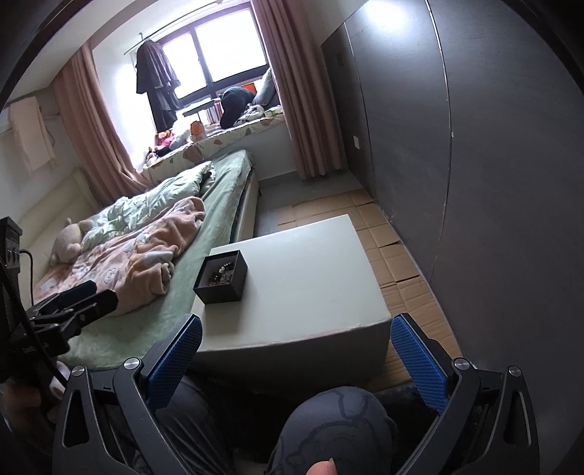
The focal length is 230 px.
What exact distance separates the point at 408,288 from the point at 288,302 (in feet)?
2.15

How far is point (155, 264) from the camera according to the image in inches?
23.75

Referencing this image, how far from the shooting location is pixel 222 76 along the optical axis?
202.0cm

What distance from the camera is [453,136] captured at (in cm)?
44.4

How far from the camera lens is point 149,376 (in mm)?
61

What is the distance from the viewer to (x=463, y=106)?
0.35 metres

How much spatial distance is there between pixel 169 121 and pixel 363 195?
2127 millimetres

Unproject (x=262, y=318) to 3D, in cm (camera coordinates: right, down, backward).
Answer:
(-6.7, 13.5, -43.9)

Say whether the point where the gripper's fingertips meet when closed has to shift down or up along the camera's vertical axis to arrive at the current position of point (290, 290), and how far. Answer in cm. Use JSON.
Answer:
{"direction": "down", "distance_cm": 4.6}

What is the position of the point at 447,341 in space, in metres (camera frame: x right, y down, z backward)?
(0.565, 0.333, -0.649)

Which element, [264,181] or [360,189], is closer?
[360,189]

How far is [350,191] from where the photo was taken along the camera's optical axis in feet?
5.29

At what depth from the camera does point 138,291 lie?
534mm

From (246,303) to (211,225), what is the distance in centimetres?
46.1

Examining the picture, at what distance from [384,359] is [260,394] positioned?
363 mm

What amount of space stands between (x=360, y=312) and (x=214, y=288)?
309 millimetres

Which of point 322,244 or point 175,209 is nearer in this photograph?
point 322,244

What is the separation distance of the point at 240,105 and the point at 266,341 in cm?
218.6

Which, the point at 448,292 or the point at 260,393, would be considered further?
the point at 448,292

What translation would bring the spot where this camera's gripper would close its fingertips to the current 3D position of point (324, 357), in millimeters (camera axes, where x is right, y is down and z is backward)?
(59, 182, -301)

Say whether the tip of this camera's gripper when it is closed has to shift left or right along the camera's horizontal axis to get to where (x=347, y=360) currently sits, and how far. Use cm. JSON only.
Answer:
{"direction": "right", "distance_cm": 11.6}

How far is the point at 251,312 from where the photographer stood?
459 mm

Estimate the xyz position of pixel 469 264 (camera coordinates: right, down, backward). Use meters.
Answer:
(0.528, 0.038, -0.531)

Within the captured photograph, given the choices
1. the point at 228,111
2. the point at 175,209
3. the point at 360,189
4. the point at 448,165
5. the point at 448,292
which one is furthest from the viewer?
the point at 228,111

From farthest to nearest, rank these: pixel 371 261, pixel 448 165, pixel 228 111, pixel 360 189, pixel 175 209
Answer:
pixel 228 111, pixel 360 189, pixel 371 261, pixel 175 209, pixel 448 165

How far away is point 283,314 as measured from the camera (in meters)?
0.44

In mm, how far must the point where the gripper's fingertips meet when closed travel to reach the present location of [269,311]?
336
